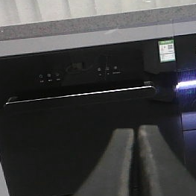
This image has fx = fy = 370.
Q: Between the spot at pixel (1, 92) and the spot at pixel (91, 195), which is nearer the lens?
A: The spot at pixel (91, 195)
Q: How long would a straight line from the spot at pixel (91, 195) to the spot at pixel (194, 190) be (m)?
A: 0.022 m
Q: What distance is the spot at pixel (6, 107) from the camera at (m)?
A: 1.143 m
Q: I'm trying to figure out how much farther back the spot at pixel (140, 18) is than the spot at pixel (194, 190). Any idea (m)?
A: 0.924 m
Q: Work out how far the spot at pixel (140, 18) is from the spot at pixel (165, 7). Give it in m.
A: 0.074 m
